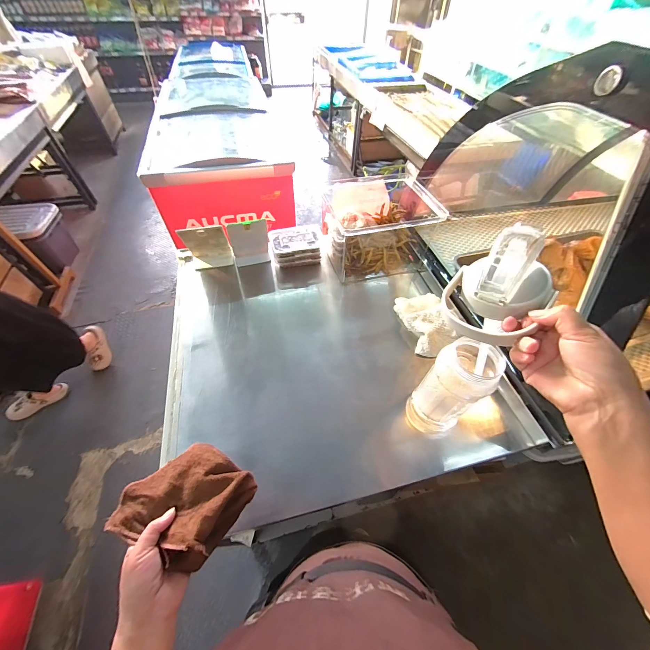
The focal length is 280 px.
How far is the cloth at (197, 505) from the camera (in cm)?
37.6
